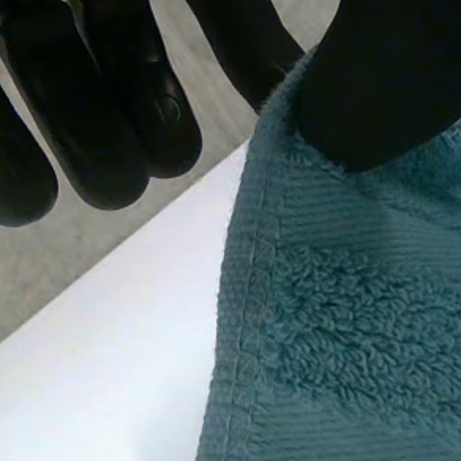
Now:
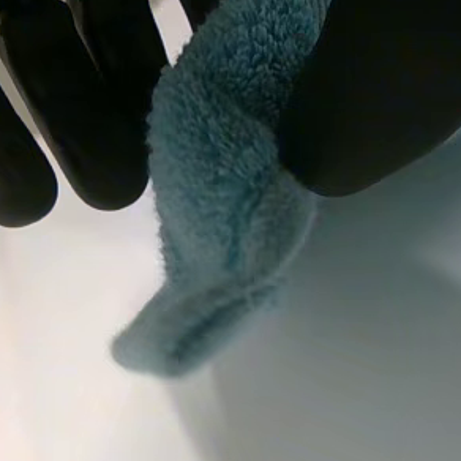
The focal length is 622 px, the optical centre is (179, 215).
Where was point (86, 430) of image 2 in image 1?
out of view
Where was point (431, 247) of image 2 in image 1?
out of view
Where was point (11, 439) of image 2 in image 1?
out of view
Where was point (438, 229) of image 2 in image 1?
out of view
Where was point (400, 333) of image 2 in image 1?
out of view
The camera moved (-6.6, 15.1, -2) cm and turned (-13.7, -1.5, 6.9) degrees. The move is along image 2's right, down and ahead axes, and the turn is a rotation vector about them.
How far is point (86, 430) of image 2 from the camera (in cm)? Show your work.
Same point in image 1: out of view, so can't triangulate
Estimated depth ~ 27.4 cm
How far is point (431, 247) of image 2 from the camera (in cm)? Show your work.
Same point in image 1: out of view, so can't triangulate
Estimated depth ~ 19.3 cm
